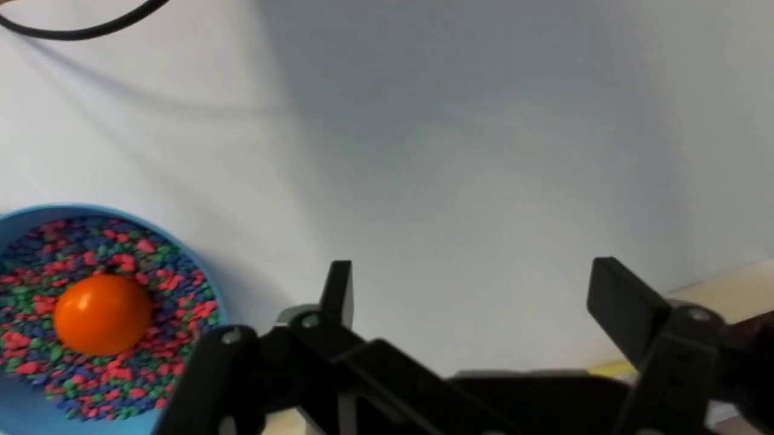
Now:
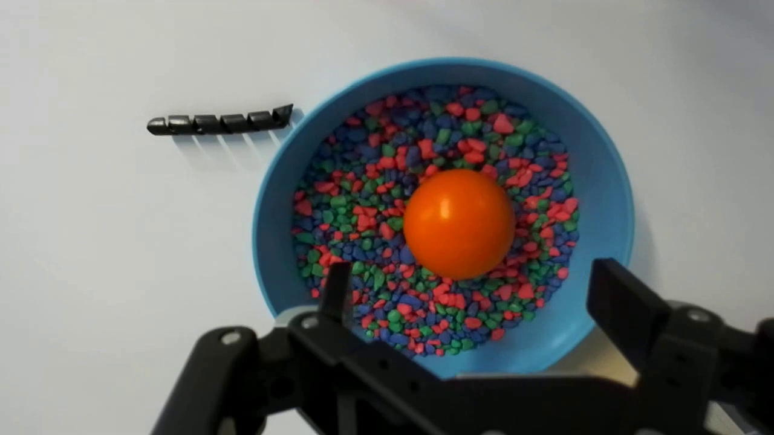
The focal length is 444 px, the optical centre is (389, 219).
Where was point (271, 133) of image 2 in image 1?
out of view
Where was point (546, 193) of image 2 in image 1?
[191, 296]
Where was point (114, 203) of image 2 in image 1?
out of view
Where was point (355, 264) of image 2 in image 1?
[33, 340]
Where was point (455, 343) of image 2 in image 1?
[124, 409]
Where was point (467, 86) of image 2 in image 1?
[115, 219]
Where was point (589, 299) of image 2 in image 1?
on the gripper
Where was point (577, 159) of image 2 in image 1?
[203, 274]
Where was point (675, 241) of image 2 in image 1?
hidden
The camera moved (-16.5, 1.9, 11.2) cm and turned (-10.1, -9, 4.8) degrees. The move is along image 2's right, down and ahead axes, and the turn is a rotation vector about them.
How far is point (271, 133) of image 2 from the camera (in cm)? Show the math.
Match in image 1: out of view, so can't triangulate
Depth ≈ 24.9 cm
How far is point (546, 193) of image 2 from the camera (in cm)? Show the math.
Match in image 1: (191, 296)
Lens distortion: small
Corrected for the turn = (191, 296) rotated by (10.1, 9, -4.8) degrees = (276, 227)
Disparity in x = 276 - 546 = -270 px
Pixels from centre = 276 - 389 = -113 px
Depth = (focal length · move right - pixels from centre · move ahead) / disparity = (444 · (-16.5) - (-113) · 11.2) / (-270) = (-7326 - (-1265.6)) / (-270) = -6060.4 / (-270) = 22.4 cm
